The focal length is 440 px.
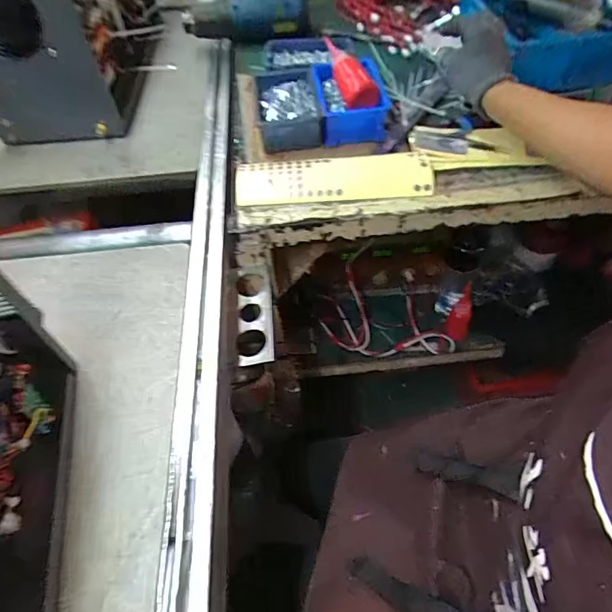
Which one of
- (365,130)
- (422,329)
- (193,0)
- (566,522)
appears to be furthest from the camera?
(193,0)

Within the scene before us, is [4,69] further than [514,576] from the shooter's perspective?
Yes

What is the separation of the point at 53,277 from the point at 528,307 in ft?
2.638

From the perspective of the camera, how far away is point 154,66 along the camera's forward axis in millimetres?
813

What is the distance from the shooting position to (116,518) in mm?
388

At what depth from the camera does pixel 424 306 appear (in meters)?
0.976

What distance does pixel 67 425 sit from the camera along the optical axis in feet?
1.445

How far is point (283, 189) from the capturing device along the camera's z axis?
0.594 metres

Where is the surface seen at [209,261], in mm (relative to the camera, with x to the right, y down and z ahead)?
(-124, -57, 570)

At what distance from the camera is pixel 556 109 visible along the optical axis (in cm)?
49.8

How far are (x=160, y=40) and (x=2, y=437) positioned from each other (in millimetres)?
744

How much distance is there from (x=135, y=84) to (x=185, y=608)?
0.793 m

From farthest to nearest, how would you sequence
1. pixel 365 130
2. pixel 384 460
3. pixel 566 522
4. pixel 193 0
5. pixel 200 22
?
pixel 193 0, pixel 200 22, pixel 365 130, pixel 384 460, pixel 566 522

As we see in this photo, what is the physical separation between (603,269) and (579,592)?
2.979 ft

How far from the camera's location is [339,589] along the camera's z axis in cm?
51.4

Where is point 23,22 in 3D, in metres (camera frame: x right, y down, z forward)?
(-0.376, -0.378, 0.590)

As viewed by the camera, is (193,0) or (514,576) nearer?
(514,576)

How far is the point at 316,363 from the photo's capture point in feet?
3.024

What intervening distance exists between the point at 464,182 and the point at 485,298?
0.416 meters

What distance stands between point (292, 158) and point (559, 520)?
53.7cm

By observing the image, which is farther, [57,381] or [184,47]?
[184,47]

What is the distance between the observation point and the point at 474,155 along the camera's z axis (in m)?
0.631

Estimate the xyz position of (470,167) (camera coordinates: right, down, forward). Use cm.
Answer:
(23.1, -19.5, 62.4)
